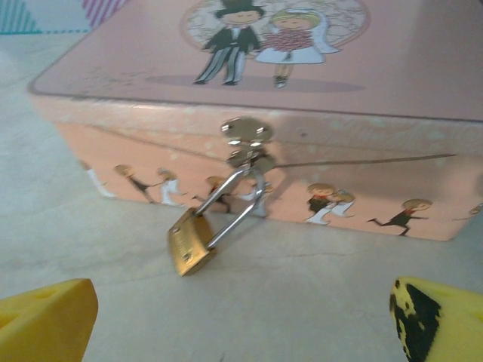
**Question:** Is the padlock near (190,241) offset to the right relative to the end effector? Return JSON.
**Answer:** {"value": false}

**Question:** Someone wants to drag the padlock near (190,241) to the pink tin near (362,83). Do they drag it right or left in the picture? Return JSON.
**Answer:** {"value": "right"}

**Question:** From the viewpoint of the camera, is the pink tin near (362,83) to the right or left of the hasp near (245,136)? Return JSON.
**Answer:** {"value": "right"}

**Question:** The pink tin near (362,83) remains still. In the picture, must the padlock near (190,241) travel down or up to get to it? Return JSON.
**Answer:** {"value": "up"}

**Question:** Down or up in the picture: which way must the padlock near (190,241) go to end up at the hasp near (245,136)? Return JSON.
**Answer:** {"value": "up"}

